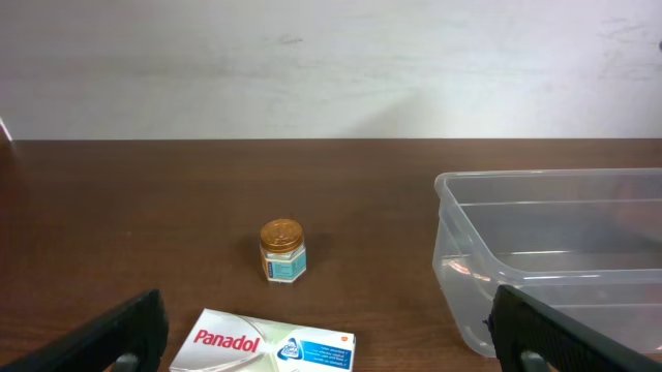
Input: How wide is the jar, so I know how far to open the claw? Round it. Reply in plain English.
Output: My estimate is 0.04 metres.
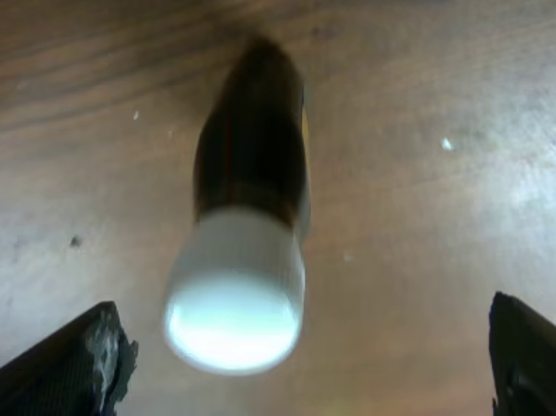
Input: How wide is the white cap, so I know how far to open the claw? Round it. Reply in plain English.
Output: My estimate is 0.03 metres.
